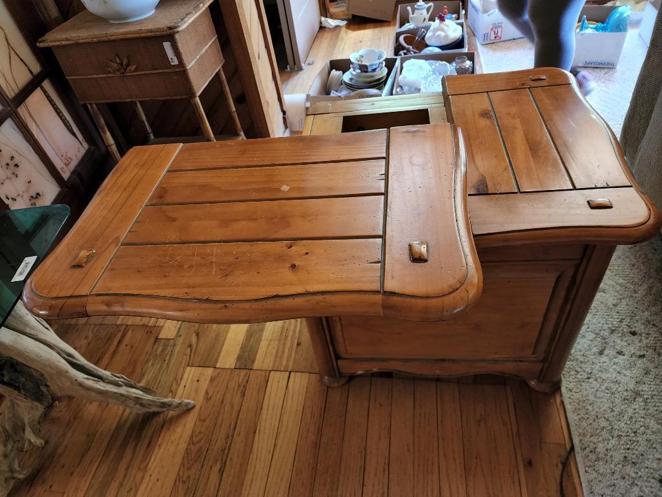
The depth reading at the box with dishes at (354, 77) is 2.18 m.
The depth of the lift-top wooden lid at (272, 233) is 0.99 m.
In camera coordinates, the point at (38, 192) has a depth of 1.68 m.
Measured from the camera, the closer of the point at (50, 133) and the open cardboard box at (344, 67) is the point at (50, 133).
